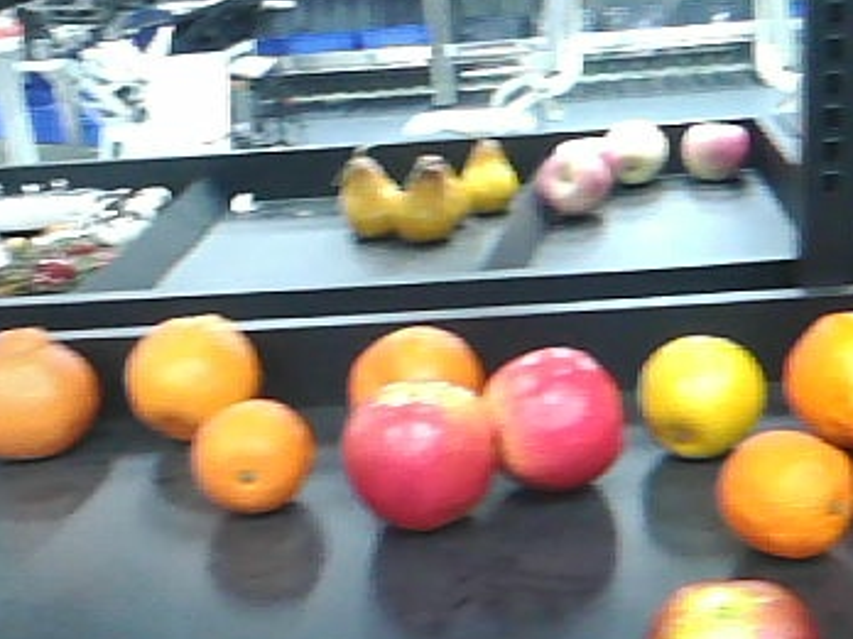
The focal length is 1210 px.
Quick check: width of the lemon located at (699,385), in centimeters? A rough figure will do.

9 cm, roughly.

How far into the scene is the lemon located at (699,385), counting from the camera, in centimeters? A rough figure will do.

Approximately 81 cm.

